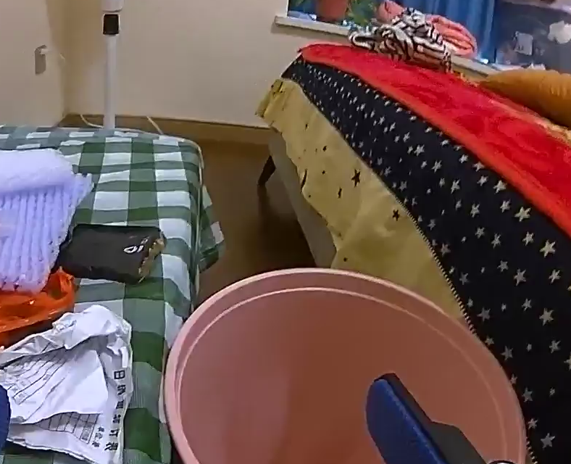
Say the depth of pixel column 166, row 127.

That's 155.1 centimeters.

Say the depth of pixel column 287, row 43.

That's 152.7 centimeters.

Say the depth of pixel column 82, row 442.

That's 17.2 centimeters.

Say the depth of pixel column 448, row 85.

That's 64.4 centimeters.

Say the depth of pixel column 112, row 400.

That's 19.6 centimeters.

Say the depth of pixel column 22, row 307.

That's 21.5 centimeters.

